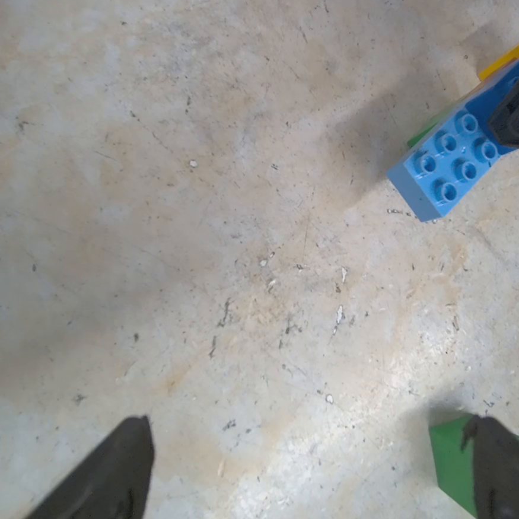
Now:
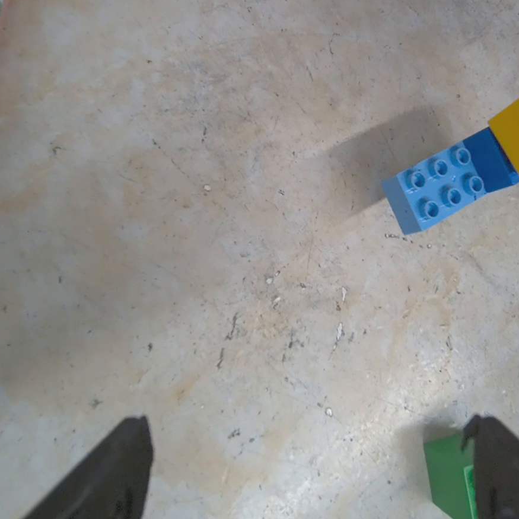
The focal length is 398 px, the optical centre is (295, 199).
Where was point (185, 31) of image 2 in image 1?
out of view
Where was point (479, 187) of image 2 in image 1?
[492, 153]
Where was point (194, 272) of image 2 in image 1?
[182, 256]
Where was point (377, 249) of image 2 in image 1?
[379, 225]
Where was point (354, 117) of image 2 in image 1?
[353, 83]
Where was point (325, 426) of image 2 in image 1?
[325, 413]
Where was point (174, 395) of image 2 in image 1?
[164, 387]
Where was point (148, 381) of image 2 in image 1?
[135, 373]
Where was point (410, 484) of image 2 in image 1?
[415, 469]
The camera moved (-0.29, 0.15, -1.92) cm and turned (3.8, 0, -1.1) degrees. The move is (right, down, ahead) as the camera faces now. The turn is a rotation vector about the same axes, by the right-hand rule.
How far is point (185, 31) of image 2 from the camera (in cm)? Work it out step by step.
Same point in image 1: out of view, so can't triangulate
Depth by eye ≈ 25.2 cm
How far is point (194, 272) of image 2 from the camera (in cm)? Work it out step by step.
Same point in image 1: (182, 256)
Lens distortion: small
With the camera's turn undone = (182, 256) rotated by (-3.8, 0, 1.1) degrees = (179, 281)
Parallax in x = 179 − 194 = -15 px
Pixels from centre = 179 − 295 = -116 px
Depth = (focal length × move right − pixels from centre × move ahead) ÷ parallax = (398 × (-0.29) − (-116) × (-1.92)) ÷ (-15) = (-115.42 − 222.72) ÷ (-15) = -338.14 ÷ (-15) = 22.5 cm
